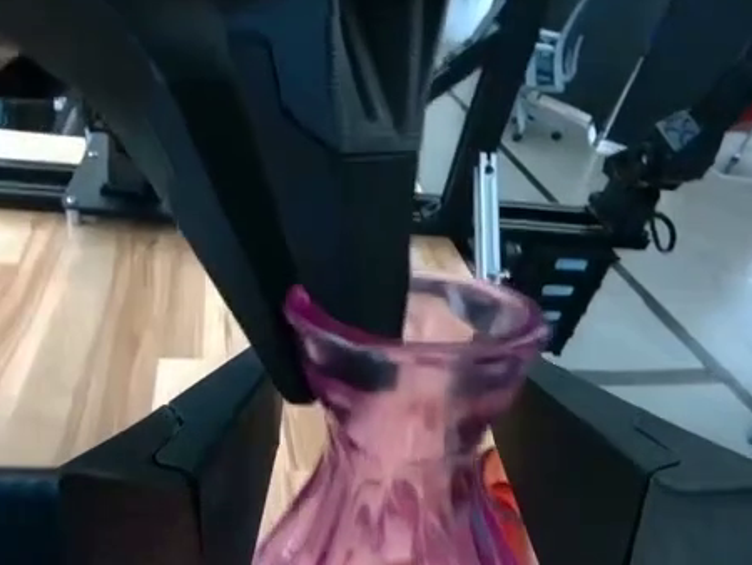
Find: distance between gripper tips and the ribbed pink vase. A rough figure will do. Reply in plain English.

The ribbed pink vase sits 35 millimeters from the gripper's fingertips.

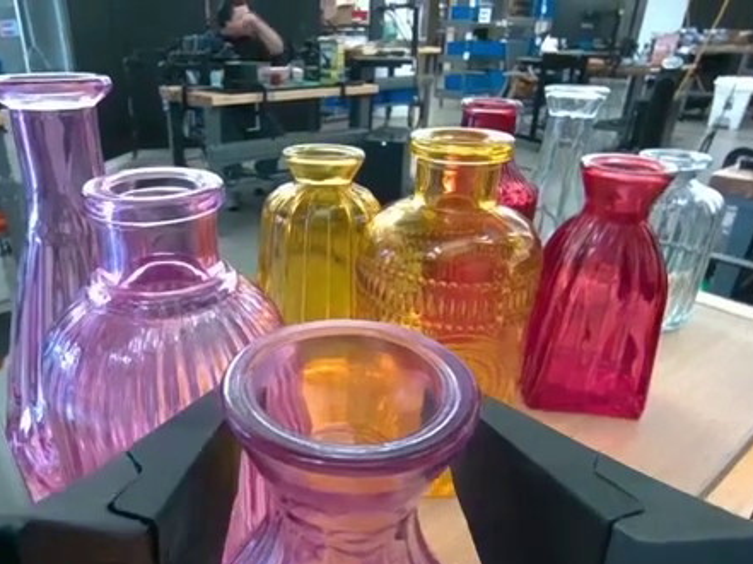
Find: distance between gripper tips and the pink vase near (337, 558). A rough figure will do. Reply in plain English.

The pink vase near (337, 558) sits 34 millimeters from the gripper's fingertips.

